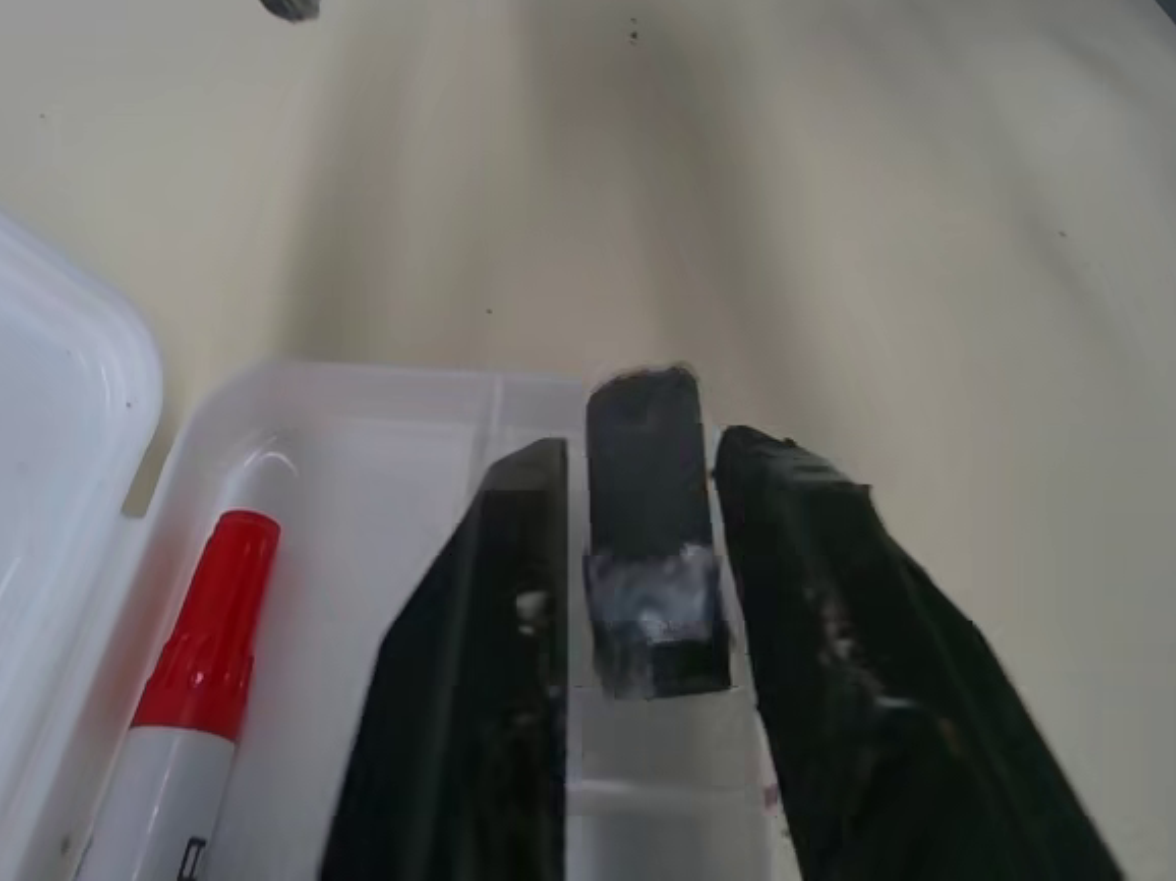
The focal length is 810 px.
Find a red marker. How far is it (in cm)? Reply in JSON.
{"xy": [155, 825], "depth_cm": 10.3}
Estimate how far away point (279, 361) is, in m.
0.15
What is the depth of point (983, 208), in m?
0.19
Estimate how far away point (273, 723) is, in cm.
11.6
